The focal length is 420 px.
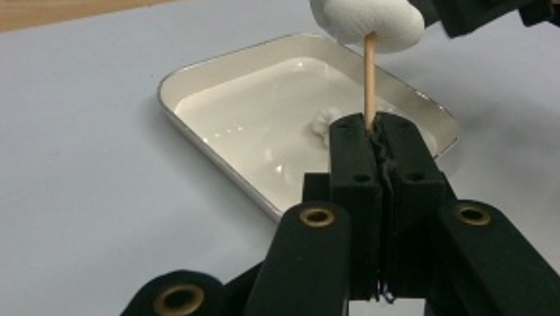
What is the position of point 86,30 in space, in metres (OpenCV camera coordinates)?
(-0.145, -0.097, 0.331)

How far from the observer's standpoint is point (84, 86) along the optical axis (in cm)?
28.3

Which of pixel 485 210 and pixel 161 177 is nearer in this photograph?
pixel 485 210

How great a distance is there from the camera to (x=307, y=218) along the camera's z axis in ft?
0.234

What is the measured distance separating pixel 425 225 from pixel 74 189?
0.197 meters

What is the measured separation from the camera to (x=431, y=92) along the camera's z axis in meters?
0.326

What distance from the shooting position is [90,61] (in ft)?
0.996

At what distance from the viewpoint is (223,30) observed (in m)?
0.358

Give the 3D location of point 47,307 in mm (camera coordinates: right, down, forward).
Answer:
(-91, 59, 181)

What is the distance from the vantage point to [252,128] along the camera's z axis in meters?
0.268

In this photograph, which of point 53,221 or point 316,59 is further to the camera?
point 316,59

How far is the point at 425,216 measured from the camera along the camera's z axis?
74mm

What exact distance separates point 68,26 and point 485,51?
0.367 m

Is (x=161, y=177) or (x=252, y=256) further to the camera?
(x=161, y=177)

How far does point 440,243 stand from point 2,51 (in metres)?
0.326

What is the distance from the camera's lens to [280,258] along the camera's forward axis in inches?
2.45

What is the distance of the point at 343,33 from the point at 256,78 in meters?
0.223

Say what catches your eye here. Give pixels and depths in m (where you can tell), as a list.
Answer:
- thin wooden skewer [367, 78]
- marshmallow [365, 10]: 0.084 m
